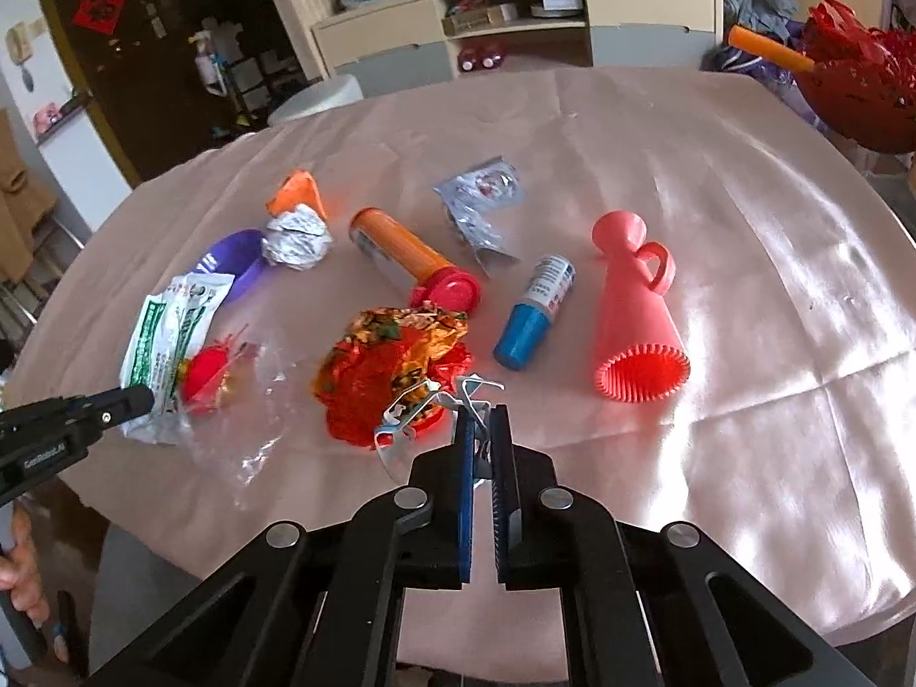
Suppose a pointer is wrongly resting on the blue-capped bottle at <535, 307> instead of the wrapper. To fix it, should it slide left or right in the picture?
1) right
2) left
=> 2
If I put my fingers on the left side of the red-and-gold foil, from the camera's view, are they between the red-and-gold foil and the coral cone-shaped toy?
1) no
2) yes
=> 1
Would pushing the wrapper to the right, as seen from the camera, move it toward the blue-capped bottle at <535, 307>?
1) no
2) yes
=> 2
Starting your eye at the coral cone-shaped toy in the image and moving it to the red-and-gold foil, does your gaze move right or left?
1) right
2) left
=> 2
